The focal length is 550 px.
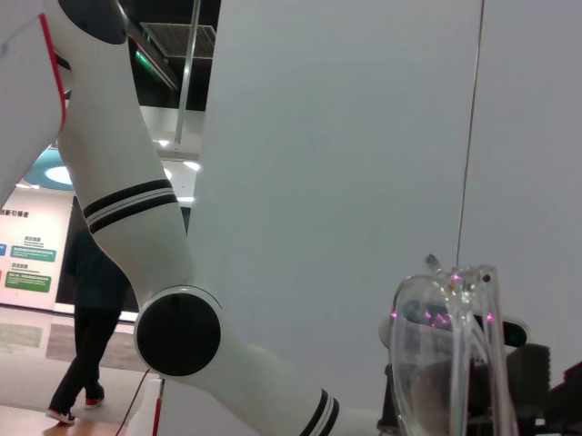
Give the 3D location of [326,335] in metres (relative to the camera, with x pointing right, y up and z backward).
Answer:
(0.040, -0.156, -0.739)

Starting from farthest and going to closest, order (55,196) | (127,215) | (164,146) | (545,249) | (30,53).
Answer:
1. (55,196)
2. (164,146)
3. (545,249)
4. (127,215)
5. (30,53)

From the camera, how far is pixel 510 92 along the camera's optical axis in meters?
0.76

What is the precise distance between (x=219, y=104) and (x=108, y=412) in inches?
116.22

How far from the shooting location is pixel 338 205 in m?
0.76

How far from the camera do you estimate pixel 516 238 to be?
73.1cm

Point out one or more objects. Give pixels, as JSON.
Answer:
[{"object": "glasses", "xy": [453, 350]}]

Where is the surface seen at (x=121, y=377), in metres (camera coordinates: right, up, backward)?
(-1.212, -1.090, -3.828)

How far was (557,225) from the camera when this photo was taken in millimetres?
727

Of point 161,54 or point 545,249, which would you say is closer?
point 545,249

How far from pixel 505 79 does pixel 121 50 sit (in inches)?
21.49

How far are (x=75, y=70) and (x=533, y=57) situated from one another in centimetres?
61.8

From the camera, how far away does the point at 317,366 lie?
0.73 m

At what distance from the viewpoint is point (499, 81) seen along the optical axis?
0.77 meters

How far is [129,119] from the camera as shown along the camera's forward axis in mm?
425

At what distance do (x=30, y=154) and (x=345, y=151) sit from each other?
51.0 cm

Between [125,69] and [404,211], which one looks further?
[404,211]

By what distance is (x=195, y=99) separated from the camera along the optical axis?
12.211ft
